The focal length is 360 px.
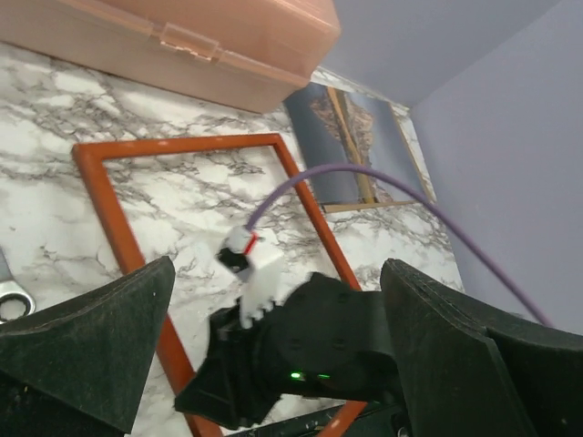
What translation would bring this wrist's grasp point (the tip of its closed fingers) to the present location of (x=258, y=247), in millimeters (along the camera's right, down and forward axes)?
(-23, 1, 149)

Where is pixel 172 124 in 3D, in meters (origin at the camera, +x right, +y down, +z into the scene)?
(-0.183, -0.149, 0.536)

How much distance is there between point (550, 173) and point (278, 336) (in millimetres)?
819

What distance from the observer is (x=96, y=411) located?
9.0 centimetres

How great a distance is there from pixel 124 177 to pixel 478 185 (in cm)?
81.0

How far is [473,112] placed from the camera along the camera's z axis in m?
0.92

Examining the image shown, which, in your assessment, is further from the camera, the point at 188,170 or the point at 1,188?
the point at 188,170

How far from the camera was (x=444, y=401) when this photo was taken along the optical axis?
0.292ft

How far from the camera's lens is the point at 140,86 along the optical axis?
1.726 feet

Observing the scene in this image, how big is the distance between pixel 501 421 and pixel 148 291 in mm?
106

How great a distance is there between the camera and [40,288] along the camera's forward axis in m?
0.36

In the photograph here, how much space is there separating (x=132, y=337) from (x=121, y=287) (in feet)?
0.05

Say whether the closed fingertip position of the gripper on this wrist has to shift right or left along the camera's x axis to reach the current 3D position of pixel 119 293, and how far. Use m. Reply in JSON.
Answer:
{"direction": "left", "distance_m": 0.044}

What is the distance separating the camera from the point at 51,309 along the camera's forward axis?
0.09 metres

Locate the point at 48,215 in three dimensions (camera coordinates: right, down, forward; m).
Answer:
(-0.272, -0.008, 0.391)

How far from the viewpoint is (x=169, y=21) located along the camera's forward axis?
0.43 m

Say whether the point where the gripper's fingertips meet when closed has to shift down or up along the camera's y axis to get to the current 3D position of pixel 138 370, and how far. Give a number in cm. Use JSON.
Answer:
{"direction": "down", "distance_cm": 2.9}

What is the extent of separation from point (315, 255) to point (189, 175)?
24.6cm

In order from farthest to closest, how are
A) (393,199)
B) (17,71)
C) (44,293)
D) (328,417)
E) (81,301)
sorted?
(393,199)
(328,417)
(17,71)
(44,293)
(81,301)

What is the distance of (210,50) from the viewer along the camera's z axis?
0.47 m

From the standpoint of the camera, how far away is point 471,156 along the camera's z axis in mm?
915

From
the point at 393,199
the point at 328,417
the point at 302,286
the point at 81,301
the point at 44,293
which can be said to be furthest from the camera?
the point at 393,199

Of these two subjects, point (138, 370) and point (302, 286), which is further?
point (302, 286)

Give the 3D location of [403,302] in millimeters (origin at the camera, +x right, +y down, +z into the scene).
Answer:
(37, 27, 120)

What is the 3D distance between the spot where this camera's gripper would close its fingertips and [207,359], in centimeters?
19.7

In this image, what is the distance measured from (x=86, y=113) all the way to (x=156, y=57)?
11.7 cm

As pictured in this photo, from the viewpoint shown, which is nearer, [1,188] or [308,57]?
[1,188]
